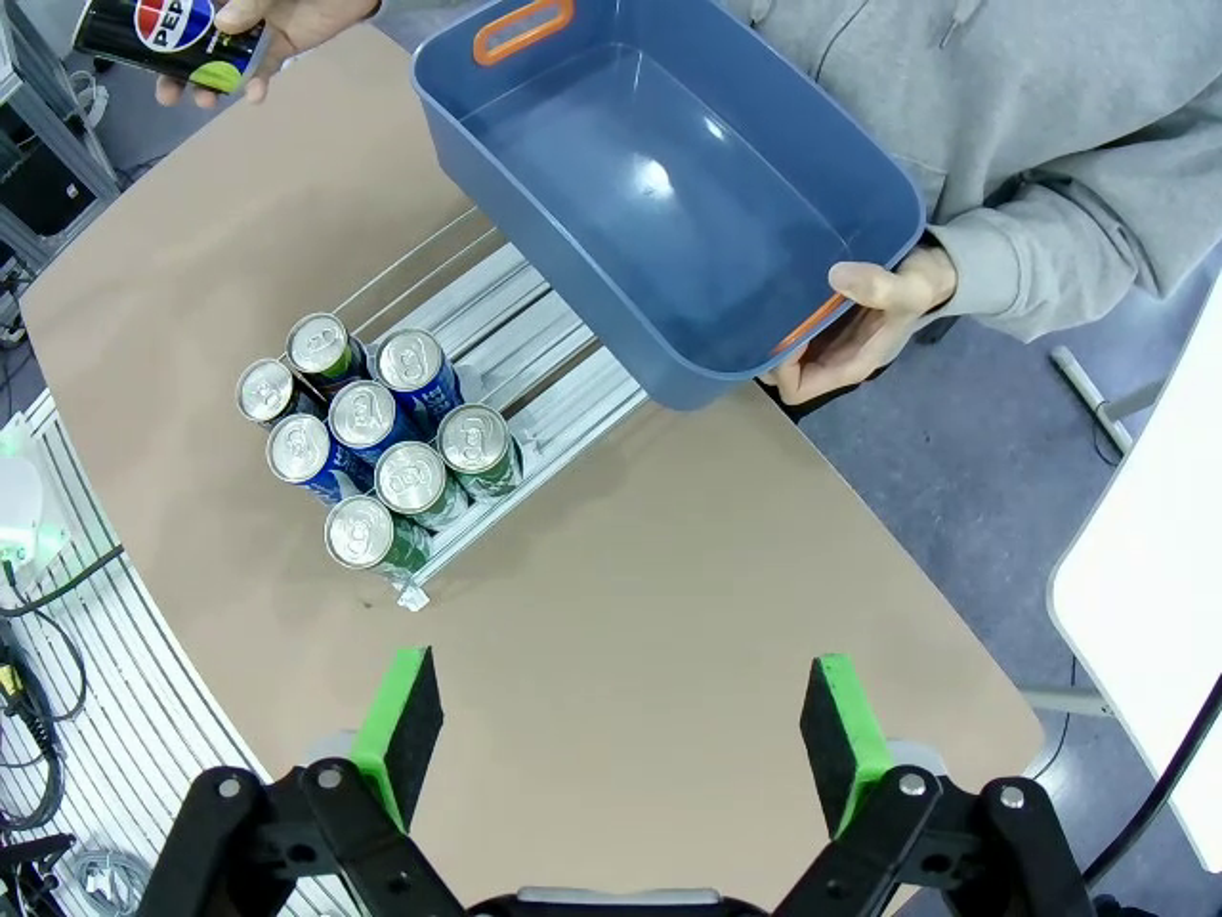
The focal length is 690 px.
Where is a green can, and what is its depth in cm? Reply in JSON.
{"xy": [478, 444], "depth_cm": 47.9}
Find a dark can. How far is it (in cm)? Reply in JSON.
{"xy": [413, 367], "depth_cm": 49.0}
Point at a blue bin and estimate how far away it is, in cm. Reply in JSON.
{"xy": [684, 186], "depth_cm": 44.7}
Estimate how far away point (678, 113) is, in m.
0.455
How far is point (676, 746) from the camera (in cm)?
57.6
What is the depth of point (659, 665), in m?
0.590
